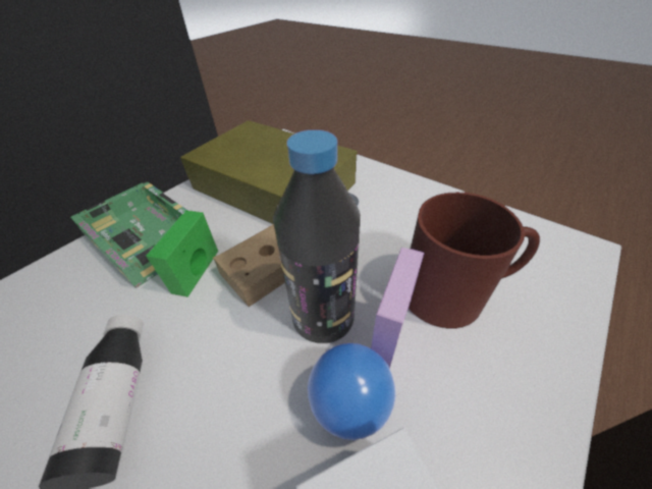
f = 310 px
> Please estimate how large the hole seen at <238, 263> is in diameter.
Approximately 18 mm.
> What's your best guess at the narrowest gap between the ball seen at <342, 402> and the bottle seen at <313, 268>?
Approximately 24 mm.
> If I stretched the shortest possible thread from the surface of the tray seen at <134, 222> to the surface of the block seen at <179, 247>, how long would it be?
Approximately 6 mm.
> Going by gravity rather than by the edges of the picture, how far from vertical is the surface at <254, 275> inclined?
Approximately 90 degrees.
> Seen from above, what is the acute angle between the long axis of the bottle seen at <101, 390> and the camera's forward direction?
Approximately 10 degrees.
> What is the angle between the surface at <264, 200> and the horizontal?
Approximately 90 degrees.
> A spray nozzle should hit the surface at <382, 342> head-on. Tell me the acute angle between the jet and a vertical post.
Approximately 90 degrees.
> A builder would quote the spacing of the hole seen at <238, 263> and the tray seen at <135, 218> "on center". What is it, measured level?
Approximately 163 mm.
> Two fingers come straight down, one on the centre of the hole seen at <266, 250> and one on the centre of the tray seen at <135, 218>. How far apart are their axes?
Approximately 182 mm.
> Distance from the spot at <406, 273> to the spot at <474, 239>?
Approximately 122 mm.
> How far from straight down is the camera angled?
Approximately 45 degrees.
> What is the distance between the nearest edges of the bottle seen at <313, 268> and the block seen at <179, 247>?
Approximately 119 mm.
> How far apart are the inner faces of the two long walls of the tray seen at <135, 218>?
Approximately 85 mm.
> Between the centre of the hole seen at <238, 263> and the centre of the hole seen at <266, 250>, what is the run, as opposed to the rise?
Approximately 34 mm.
